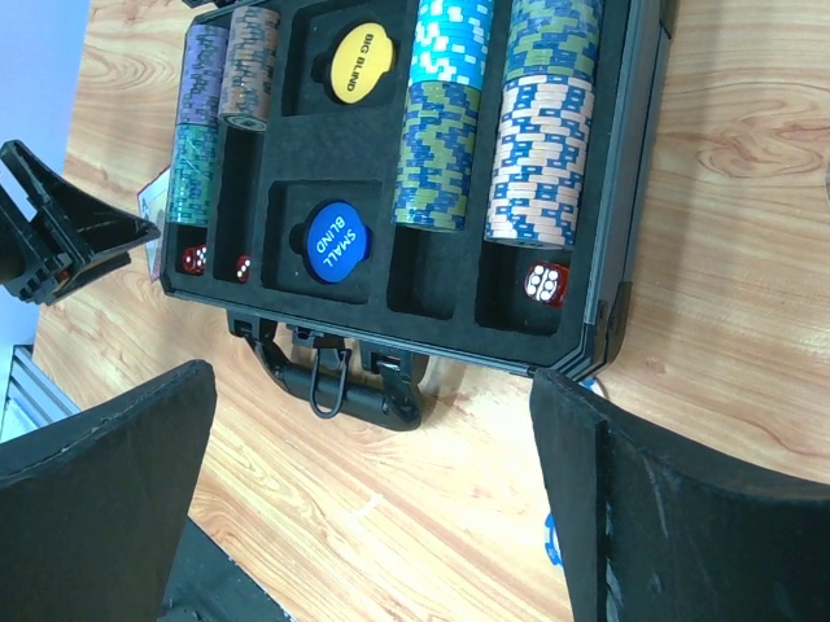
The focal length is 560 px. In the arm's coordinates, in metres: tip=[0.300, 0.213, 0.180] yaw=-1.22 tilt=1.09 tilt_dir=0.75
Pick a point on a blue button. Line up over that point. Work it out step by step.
Blue button: pixel (339, 232)
Going straight down, the gripper lands at: (579, 364)
Error right in the image ≈ -0.129 m
Error up in the image ≈ 0.078 m
Image right, in the arm's axes = (cos(yaw), sin(yaw)) = (cos(-1.22), sin(-1.22)) = (0.344, -0.939)
Image up, in the arm's axes = (-sin(yaw), cos(yaw)) = (0.939, 0.344)
Move = error right · image right + error up · image up = -0.129 · (0.344, -0.939) + 0.078 · (0.939, 0.344) = (0.029, 0.148) m
Target = tip + move = (0.300, 0.213) + (0.029, 0.148) = (0.329, 0.361) m
Distance to move = √(0.029² + 0.148²) = 0.151 m
Lined up already (within 0.02 m)? 0.151 ≥ 0.02, so no
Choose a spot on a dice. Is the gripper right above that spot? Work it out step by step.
Dice: pixel (549, 275)
Going straight down, the gripper lands at: (579, 364)
Error right in the image ≈ 0.004 m
Error up in the image ≈ 0.039 m
Image right, in the arm's axes = (cos(yaw), sin(yaw)) = (cos(-1.22), sin(-1.22)) = (0.344, -0.939)
Image up, in the arm's axes = (-sin(yaw), cos(yaw)) = (0.939, 0.344)
Move = error right · image right + error up · image up = 0.004 · (0.344, -0.939) + 0.039 · (0.939, 0.344) = (0.038, 0.010) m
Target = tip + move = (0.300, 0.213) + (0.038, 0.010) = (0.338, 0.223) m
Distance to move = √(0.038² + 0.010²) = 0.039 m
Lined up (within 0.02 m)? 0.039 ≥ 0.02, so no
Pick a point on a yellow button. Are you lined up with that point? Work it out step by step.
Yellow button: pixel (365, 51)
Going straight down, the gripper lands at: (579, 364)
Error right in the image ≈ -0.107 m
Error up in the image ≈ 0.184 m
Image right, in the arm's axes = (cos(yaw), sin(yaw)) = (cos(-1.22), sin(-1.22)) = (0.344, -0.939)
Image up, in the arm's axes = (-sin(yaw), cos(yaw)) = (0.939, 0.344)
Move = error right · image right + error up · image up = -0.107 · (0.344, -0.939) + 0.184 · (0.939, 0.344) = (0.136, 0.164) m
Target = tip + move = (0.300, 0.213) + (0.136, 0.164) = (0.436, 0.377) m
Distance to move = √(0.136² + 0.164²) = 0.213 m
Lined up (within 0.02 m)? 0.213 ≥ 0.02, so no
